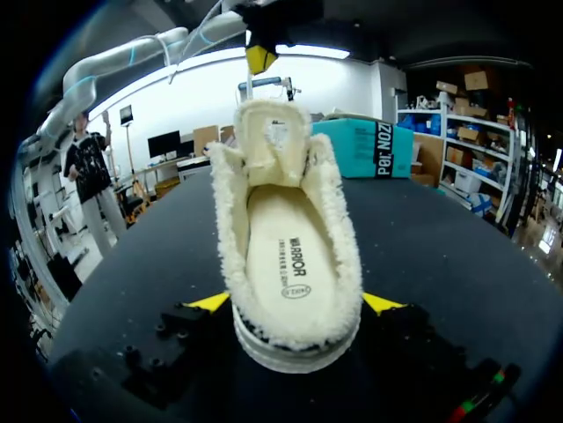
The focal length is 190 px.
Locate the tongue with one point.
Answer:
(268,132)

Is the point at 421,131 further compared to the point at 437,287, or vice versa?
the point at 421,131

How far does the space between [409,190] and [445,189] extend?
2165 millimetres

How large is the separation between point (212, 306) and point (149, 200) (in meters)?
3.584

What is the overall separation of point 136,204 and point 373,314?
102.27 inches

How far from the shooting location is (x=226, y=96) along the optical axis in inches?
99.68

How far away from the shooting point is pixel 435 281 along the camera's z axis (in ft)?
0.403

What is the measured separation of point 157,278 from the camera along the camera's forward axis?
0.141m

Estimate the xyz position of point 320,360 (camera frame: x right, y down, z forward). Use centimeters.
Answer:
(1.2, 6.0, 6.5)

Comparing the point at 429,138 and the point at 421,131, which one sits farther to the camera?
the point at 421,131

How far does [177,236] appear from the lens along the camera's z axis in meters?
0.212

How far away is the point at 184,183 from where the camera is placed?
491mm

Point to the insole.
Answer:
(286, 256)

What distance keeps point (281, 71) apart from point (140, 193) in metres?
3.198

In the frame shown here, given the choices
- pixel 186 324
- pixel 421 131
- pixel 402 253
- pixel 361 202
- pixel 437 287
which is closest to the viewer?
pixel 186 324

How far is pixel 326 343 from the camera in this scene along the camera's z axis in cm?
6.3

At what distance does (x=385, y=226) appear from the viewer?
0.213 metres

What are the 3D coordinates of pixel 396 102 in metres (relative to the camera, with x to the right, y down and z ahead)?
(2.227, -2.639, 2.882)

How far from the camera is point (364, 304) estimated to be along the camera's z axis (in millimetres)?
88
